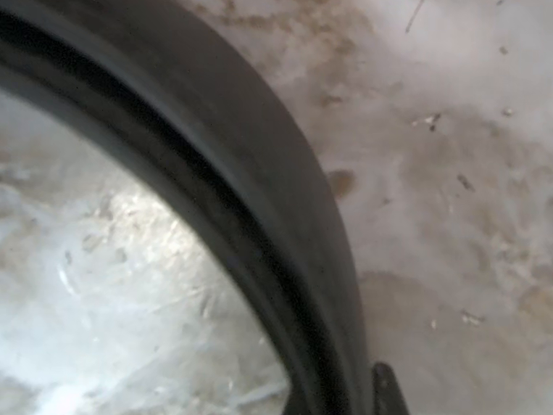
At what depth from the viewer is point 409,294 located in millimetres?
97

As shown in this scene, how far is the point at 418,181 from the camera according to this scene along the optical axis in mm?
89

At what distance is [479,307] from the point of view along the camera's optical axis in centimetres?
9.7

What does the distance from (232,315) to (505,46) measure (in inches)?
2.77

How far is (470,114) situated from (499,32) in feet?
0.05

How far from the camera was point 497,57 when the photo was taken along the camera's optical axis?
79 millimetres

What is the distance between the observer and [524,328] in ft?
0.32

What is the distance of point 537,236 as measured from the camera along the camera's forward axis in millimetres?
90

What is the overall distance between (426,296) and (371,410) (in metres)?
0.03

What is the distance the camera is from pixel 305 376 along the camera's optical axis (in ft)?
0.22

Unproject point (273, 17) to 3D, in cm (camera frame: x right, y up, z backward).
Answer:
(0.0, 3.1, -8.2)

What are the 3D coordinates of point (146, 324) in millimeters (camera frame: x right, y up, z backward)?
(-25, -20, -106)

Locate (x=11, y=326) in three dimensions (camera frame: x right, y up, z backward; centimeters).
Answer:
(-5.1, -2.0, -10.9)

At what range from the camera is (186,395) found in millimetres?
111

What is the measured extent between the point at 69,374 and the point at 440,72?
92 mm

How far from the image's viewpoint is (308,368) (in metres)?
0.07

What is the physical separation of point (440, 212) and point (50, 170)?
73 mm

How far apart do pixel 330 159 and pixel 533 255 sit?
43mm
